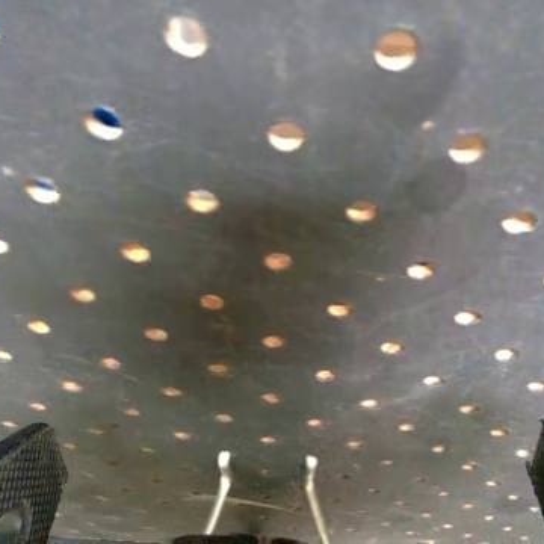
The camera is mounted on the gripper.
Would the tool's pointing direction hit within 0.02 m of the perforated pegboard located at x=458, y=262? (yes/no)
no
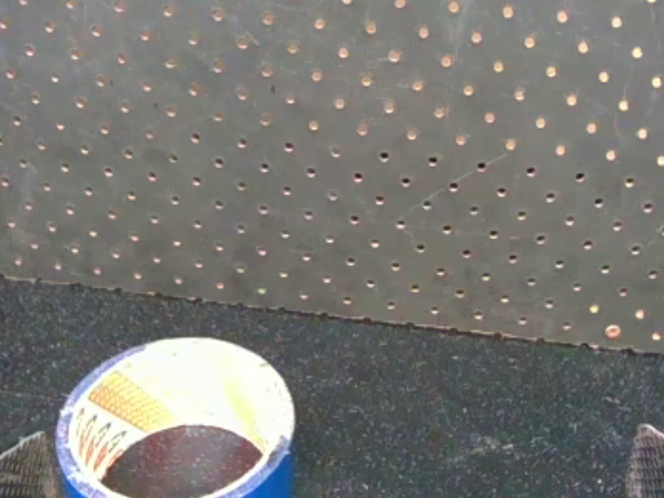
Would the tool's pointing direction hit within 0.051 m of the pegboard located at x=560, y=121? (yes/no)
no
